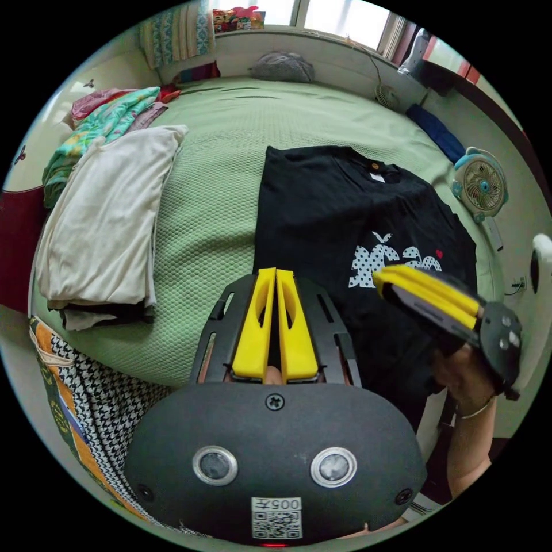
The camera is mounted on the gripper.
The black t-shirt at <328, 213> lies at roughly 27.8 cm from the camera.
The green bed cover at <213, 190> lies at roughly 27.2 cm from the camera.
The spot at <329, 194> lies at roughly 29.6 cm from the camera.
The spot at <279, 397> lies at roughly 5.0 cm from the camera.
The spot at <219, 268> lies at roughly 25.4 cm from the camera.
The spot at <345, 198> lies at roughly 29.8 cm from the camera.
